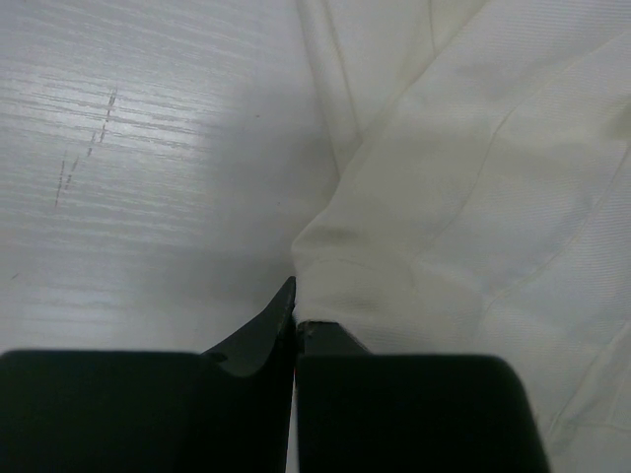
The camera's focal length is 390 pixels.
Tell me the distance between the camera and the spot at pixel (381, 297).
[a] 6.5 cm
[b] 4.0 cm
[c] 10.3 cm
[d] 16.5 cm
[d] 16.5 cm
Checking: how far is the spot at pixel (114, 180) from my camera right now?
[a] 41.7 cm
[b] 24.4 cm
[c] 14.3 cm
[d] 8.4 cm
[c] 14.3 cm
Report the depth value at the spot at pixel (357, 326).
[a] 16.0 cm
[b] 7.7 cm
[a] 16.0 cm
